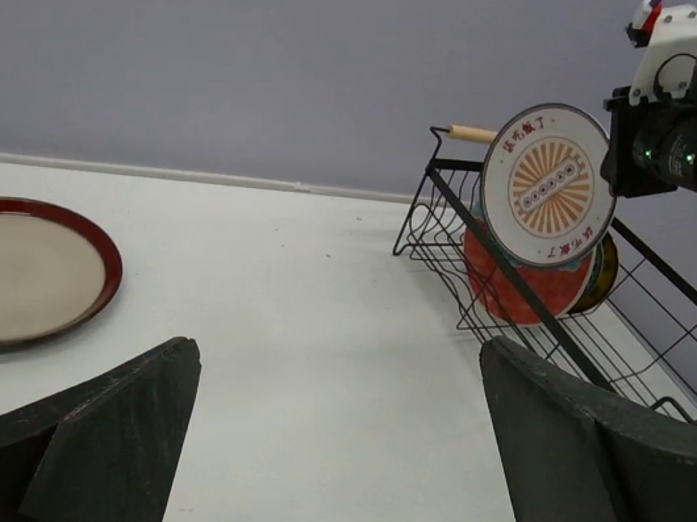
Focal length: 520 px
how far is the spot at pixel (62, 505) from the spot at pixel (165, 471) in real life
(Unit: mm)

about 43 mm

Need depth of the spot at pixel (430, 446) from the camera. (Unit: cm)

about 51.5 cm

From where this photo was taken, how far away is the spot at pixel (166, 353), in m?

about 0.129 m

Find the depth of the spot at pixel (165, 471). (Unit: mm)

about 123 mm

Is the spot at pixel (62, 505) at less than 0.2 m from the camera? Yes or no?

yes

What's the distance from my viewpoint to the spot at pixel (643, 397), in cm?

about 70.1 cm

